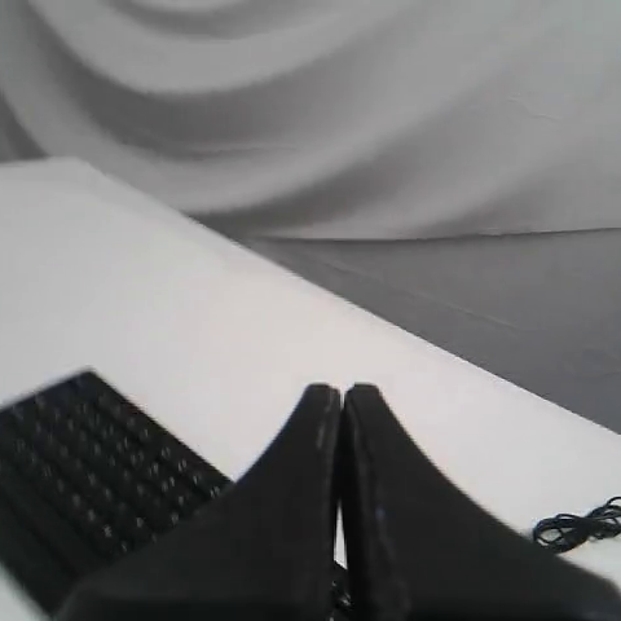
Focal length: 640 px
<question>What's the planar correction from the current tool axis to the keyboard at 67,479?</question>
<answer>196 mm to the left; 230 mm down.</answer>
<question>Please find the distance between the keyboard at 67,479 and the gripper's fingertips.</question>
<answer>Approx. 426 mm.</answer>
